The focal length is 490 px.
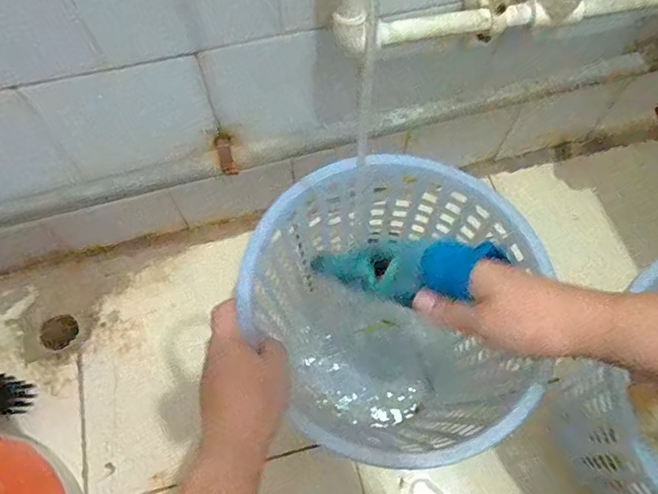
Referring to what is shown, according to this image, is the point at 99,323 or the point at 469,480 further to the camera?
the point at 99,323

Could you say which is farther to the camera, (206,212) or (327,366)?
(206,212)

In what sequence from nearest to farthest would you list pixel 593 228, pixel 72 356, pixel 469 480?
pixel 469 480 → pixel 72 356 → pixel 593 228

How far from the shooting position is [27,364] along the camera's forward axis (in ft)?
1.989

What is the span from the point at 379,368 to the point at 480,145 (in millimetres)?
361

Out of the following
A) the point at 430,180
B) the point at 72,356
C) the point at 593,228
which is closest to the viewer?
the point at 430,180

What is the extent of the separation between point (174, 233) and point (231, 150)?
21.7 cm

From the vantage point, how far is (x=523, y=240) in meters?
0.432

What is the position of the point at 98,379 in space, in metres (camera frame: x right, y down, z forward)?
(-0.285, 0.163, 0.605)

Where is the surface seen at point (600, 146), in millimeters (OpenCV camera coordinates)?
(434, -161, 782)

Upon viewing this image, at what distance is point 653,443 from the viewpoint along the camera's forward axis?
0.581 meters

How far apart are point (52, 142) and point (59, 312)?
26.3cm

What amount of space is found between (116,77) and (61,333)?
352 millimetres

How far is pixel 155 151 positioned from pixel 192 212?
0.161m

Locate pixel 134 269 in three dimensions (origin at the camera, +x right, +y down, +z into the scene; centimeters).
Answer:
(-26.1, 3.0, 65.7)

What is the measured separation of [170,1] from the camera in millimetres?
369

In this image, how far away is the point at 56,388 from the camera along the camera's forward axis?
59.7cm

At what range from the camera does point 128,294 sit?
64.5 centimetres

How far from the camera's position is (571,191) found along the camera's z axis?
718 millimetres

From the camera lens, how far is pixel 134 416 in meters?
0.586

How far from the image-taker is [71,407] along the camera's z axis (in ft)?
1.936

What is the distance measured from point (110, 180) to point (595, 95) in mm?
675

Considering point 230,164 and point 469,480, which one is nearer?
point 230,164
